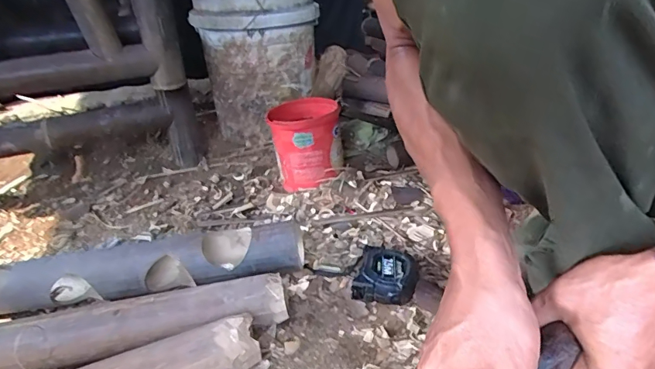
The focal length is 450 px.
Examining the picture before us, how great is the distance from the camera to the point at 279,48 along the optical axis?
101.4 cm

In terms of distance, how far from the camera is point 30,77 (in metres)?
0.81

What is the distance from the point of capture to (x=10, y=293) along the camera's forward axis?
61.4 centimetres

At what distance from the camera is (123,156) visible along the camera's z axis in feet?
3.70

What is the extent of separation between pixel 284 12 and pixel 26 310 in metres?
0.74

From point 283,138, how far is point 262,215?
14.8cm

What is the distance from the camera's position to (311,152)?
2.695 feet

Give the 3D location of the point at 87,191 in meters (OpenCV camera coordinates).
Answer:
(-0.512, 0.016, 0.974)

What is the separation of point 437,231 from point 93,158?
891 mm

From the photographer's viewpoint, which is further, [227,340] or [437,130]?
[227,340]

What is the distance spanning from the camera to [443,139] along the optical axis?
333 mm

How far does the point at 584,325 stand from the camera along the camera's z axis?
272mm

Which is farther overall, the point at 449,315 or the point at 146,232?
the point at 146,232

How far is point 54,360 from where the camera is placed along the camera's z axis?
0.51 metres

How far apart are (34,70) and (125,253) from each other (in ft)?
1.36

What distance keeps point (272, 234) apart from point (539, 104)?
0.46 m

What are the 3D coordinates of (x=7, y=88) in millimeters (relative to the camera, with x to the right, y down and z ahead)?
(-553, -165, 792)

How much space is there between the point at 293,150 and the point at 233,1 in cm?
38.2

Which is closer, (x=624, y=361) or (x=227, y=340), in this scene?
(x=624, y=361)

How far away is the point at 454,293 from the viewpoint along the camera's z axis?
28.3 centimetres

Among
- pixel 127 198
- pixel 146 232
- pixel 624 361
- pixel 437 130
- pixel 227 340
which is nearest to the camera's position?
pixel 624 361

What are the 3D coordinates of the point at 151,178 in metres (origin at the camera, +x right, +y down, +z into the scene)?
(-0.388, -0.013, 1.002)

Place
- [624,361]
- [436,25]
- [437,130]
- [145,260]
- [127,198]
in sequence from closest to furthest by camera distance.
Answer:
[436,25] → [624,361] → [437,130] → [145,260] → [127,198]
